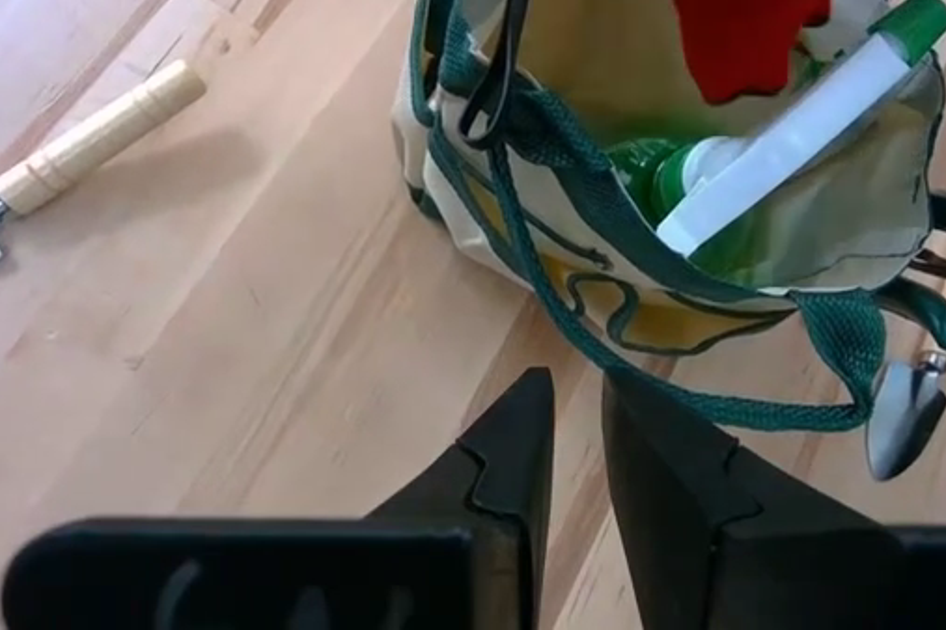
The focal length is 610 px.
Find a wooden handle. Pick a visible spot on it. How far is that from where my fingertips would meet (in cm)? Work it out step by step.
Where the fingertips would meet: at (578, 405), depth ≈ 11.0 cm
Wooden handle: at (77, 153), depth ≈ 24.9 cm
Forward = object depth - fingertip depth = 24.9 - 11.0 = 13.9 cm
Right of the fingertips ≈ -19.6 cm
Down from the fingertips ≈ -8.0 cm
Total distance = √(forward² + right² + down²) = √(13.9² + (-19.6)² + (-8.0)²) = 25.3 cm
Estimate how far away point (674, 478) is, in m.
0.068
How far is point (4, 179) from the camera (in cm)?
24.2
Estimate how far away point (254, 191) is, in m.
0.281
